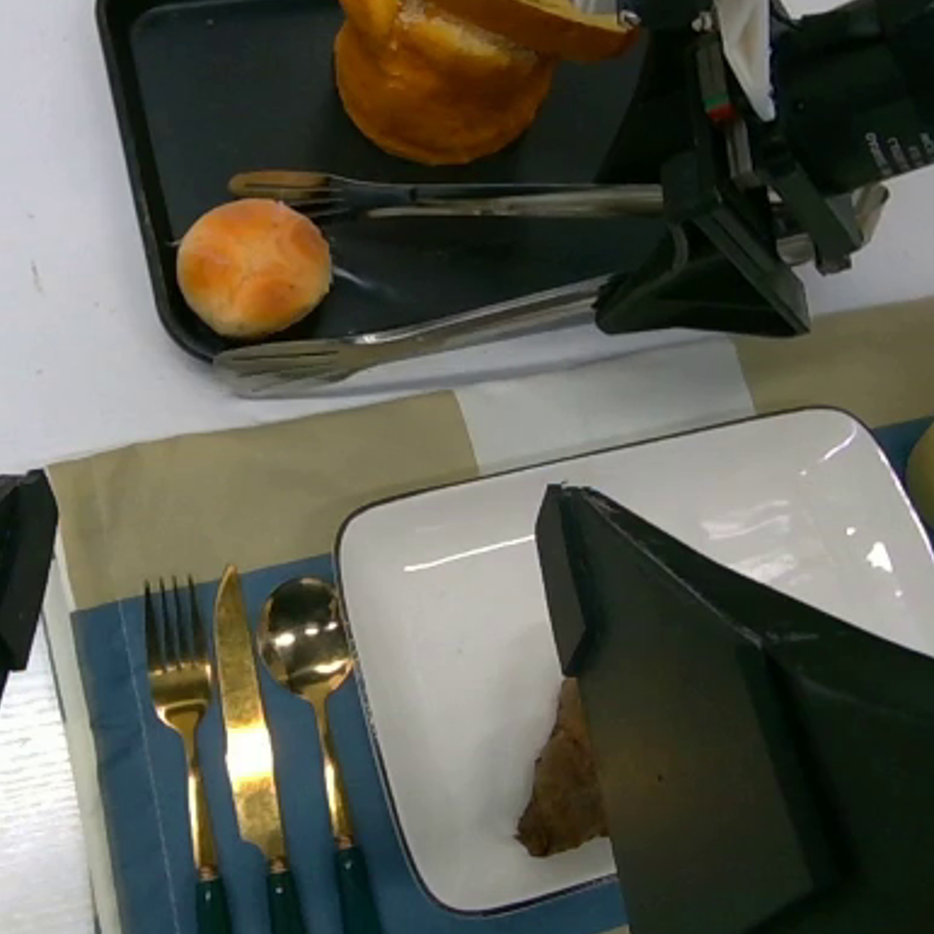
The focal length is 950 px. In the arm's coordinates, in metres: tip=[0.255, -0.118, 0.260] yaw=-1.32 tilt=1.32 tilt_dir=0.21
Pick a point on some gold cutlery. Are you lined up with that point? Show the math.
Gold cutlery: at (257, 729)
Where the gripper would land, going straight down: (235, 704)
Gap right in the picture ≈ 0.009 m
Gap up in the picture ≈ -0.009 m
Picture right, in the arm's axes = (cos(yaw), sin(yaw)) = (cos(-1.32), sin(-1.32)) = (0.248, -0.969)
Picture up, in the arm's axes = (-sin(yaw), cos(yaw)) = (0.969, 0.248)
Move = gap right × picture right + gap up × picture up = 0.009 × (0.248, -0.969) + (-0.009) × (0.969, 0.248) = (-0.006, -0.011) m
Goal = tip + move = (0.255, -0.118) + (-0.006, -0.011) = (0.249, -0.129) m
Distance to move = √((-0.006)² + (-0.011)²) = 0.013 m
Lined up (within 0.02 m)? 0.013 < 0.02, so yes
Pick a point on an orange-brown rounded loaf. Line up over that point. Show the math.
Orange-brown rounded loaf: at (439, 88)
Where the gripper would land, going straight down: (235, 704)
Gap right in the picture ≈ 0.079 m
Gap up in the picture ≈ 0.268 m
Picture right, in the arm's axes = (cos(yaw), sin(yaw)) = (cos(-1.32), sin(-1.32)) = (0.248, -0.969)
Picture up, in the arm's axes = (-sin(yaw), cos(yaw)) = (0.969, 0.248)
Move = gap right × picture right + gap up × picture up = 0.079 × (0.248, -0.969) + 0.268 × (0.969, 0.248) = (0.279, -0.010) m
Goal = tip + move = (0.255, -0.118) + (0.279, -0.010) = (0.534, -0.128) m
Distance to move = √(0.279² + (-0.010)²) = 0.279 m
Lined up to begin with (within 0.02 m)? 0.279 ≥ 0.02, so no
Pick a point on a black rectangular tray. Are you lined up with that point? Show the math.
Black rectangular tray: at (209, 76)
Where the gripper would land, going straight down: (235, 704)
Gap right in the picture ≈ -0.028 m
Gap up in the picture ≈ 0.311 m
Picture right, in the arm's axes = (cos(yaw), sin(yaw)) = (cos(-1.32), sin(-1.32)) = (0.248, -0.969)
Picture up, in the arm's axes = (-sin(yaw), cos(yaw)) = (0.969, 0.248)
Move = gap right × picture right + gap up × picture up = -0.028 × (0.248, -0.969) + 0.311 × (0.969, 0.248) = (0.294, 0.104) m
Goal = tip + move = (0.255, -0.118) + (0.294, 0.104) = (0.549, -0.014) m
Distance to move = √(0.294² + 0.104²) = 0.312 m
Lined up (within 0.02 m)? 0.312 ≥ 0.02, so no
